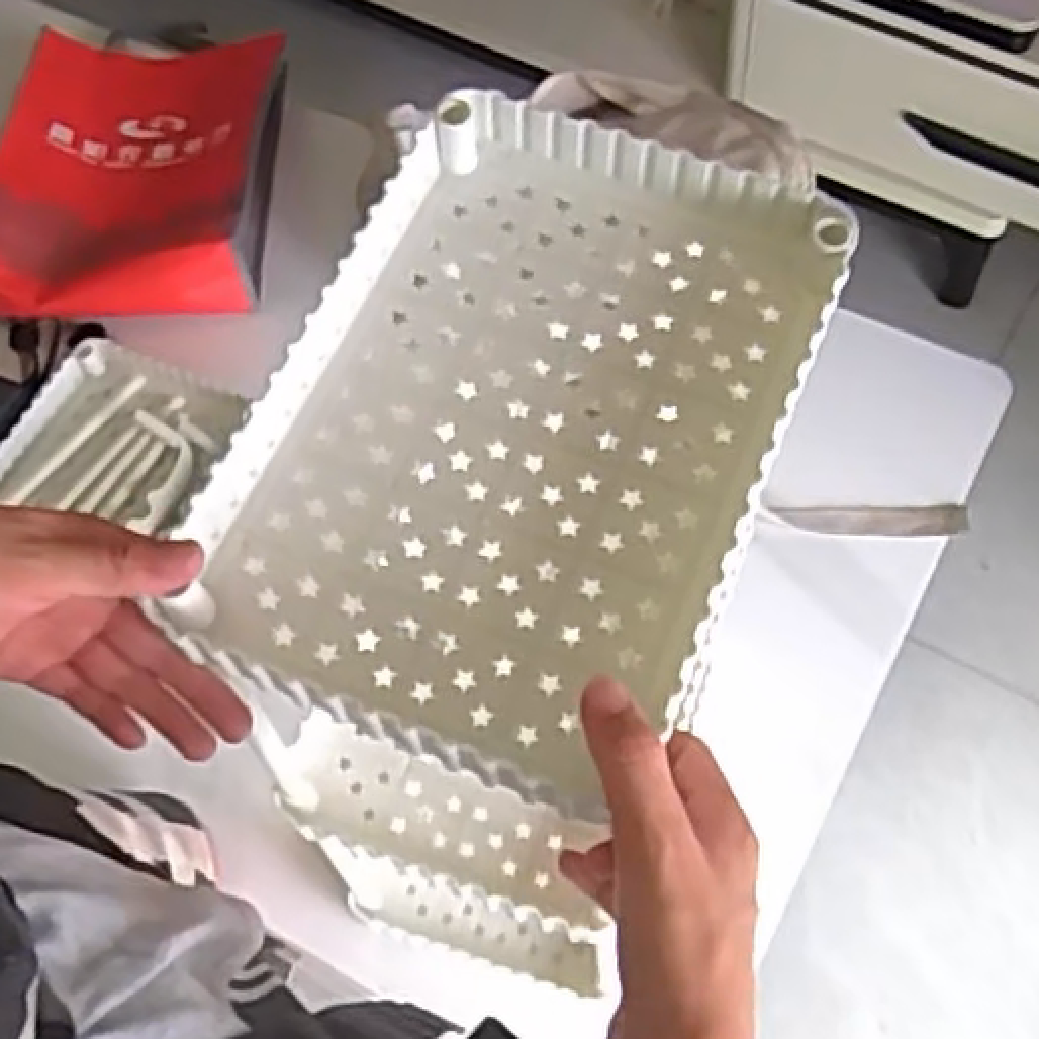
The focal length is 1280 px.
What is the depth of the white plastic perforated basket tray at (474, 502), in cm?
52.1
